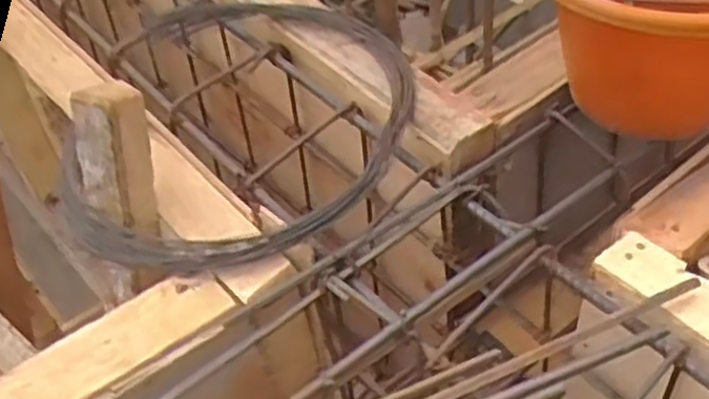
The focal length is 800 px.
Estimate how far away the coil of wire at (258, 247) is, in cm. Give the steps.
Endpoints: (69, 134), (401, 134)
Actual size ≈ 31.8 cm
Size in pixels = 401 − 69 = 332 px
Depth = focal length × actual size / size in pixels = 800 × 31.8 / 332 = 76.6 cm
